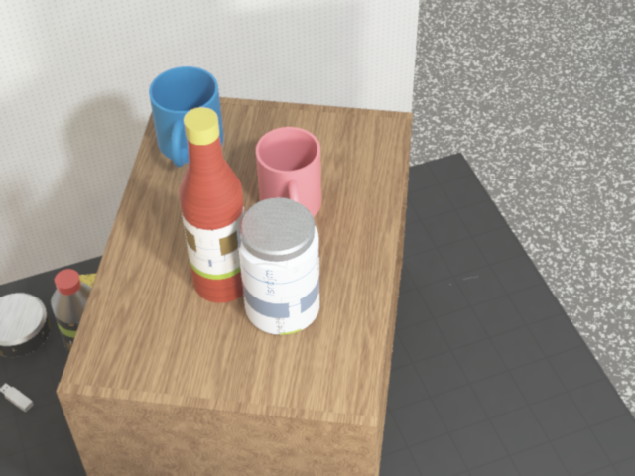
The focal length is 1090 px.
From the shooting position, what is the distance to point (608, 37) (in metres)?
2.856

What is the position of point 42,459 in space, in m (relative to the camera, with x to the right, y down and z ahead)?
(-0.336, 0.270, 1.327)

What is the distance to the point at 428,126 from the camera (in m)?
2.651

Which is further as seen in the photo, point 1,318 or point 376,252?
point 1,318

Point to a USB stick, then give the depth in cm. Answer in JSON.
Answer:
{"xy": [16, 397], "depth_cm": 137.5}

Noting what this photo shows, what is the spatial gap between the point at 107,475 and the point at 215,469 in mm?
130

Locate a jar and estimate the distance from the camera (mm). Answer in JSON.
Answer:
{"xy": [280, 265], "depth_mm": 1004}

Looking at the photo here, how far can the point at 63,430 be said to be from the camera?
1.353 m

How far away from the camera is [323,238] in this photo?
3.843 ft

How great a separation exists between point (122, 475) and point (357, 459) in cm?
27.0

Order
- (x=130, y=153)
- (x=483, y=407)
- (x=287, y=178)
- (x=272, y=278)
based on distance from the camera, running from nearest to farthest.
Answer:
(x=272, y=278) → (x=287, y=178) → (x=483, y=407) → (x=130, y=153)

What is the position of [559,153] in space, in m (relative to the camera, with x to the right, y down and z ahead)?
(0.574, -0.202, 2.585)

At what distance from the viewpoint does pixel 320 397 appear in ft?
3.423

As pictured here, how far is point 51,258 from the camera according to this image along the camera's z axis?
5.889 ft

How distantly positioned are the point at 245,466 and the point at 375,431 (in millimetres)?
164

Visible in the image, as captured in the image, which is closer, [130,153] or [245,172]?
[245,172]

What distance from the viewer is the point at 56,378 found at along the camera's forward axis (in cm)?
140.3

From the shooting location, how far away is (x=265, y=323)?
107.6 centimetres

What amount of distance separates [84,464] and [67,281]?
0.853ft
